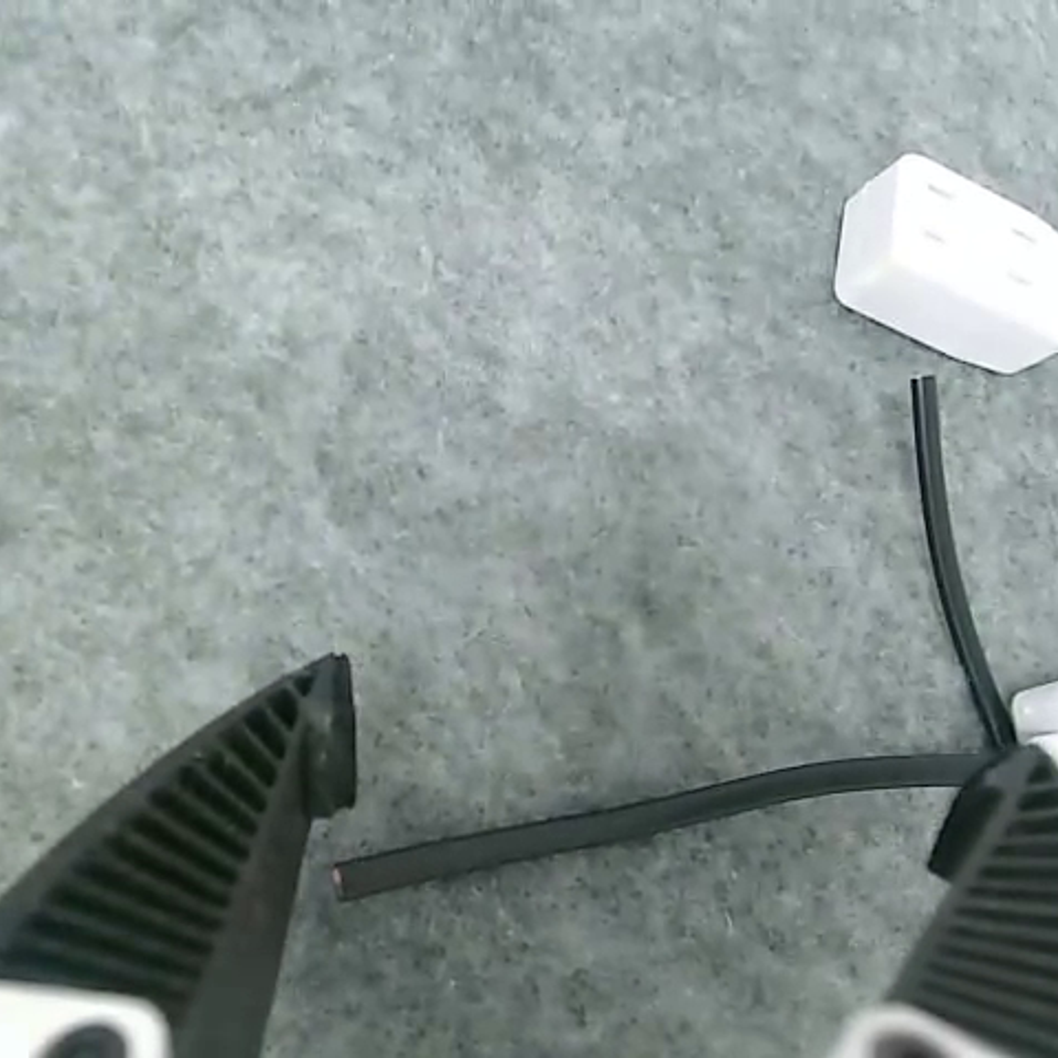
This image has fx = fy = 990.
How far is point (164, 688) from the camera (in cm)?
14.7
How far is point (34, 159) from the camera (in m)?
0.17
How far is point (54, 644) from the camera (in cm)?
14.5
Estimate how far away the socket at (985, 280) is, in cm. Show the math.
True size ≈ 3.3 cm
Edges: (948, 355), (1022, 207)
Size in pixels = √((1022 − 948)² + (355 − 207)²) = 165 px
Distance from the camera = focal length × true size / size in pixels = 990 × 3.3 / 165 = 19.8 cm
